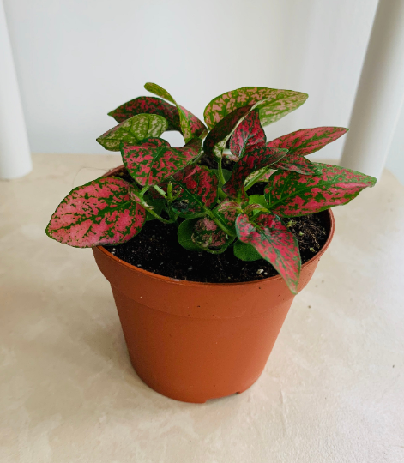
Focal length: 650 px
The camera sees the pink speckled leaf at (314,189) at a depth of 0.319 m.
The pot rim has a depth from the camera of 0.323 m.
The depth of the cluster of foliage is 0.325 m.
Between the point at (159,330) and the point at (51,328), the object deeper in the scene is the point at (51,328).
Measured in 3D, the distance from the cluster of foliage at (203,186) to the terracotta pot at (199,326) is 0.078 m.
Measured point to point, the pot rim at (213,284) and the potted plant at (206,232) are 0.026 m apart.
The camera depth at the potted plant is 0.321 m.
